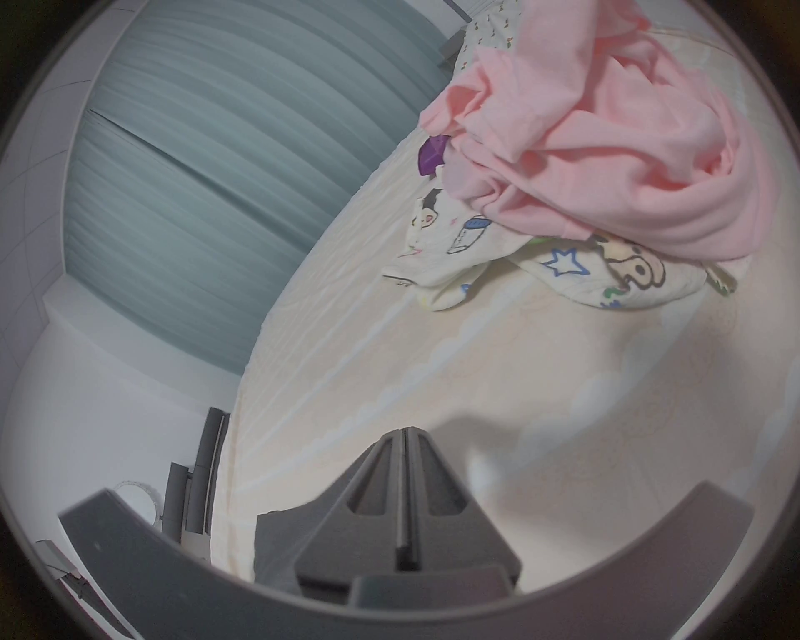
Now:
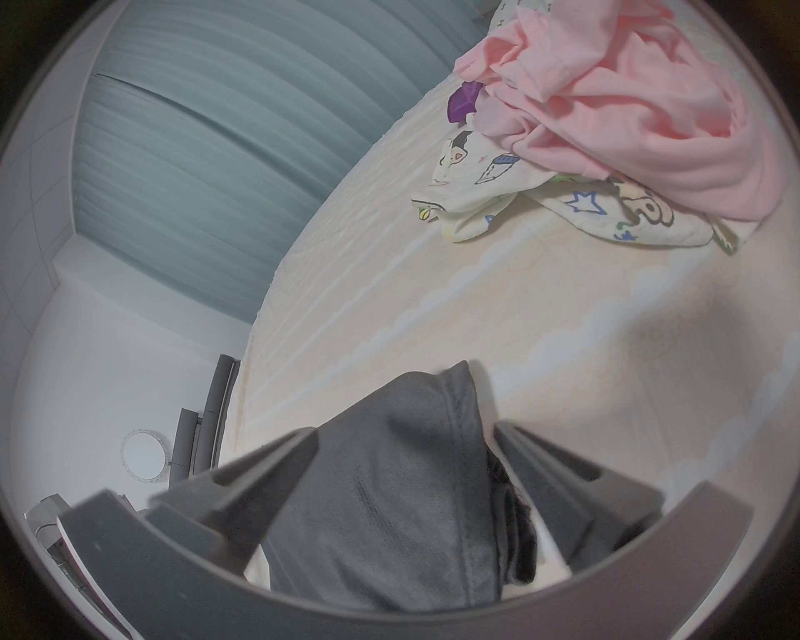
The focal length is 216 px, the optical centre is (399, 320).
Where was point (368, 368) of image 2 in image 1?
[354, 445]
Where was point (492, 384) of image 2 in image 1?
[480, 472]
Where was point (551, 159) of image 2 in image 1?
[526, 223]
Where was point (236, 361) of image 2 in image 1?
[226, 416]
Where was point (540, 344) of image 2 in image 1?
[527, 429]
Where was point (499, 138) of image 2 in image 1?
[468, 200]
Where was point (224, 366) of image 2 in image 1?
[214, 421]
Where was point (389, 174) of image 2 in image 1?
[367, 229]
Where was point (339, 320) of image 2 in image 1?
[323, 389]
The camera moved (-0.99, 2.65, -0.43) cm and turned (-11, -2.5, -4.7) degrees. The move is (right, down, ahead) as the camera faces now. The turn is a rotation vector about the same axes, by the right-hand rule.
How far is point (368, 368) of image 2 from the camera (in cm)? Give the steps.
Match in image 1: (354, 445)
Lens distortion: too large to triangulate
Depth by eye ≈ 18.6 cm
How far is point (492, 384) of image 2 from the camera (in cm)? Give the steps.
Match in image 1: (480, 472)
Lens distortion: too large to triangulate
Depth by eye ≈ 10.5 cm
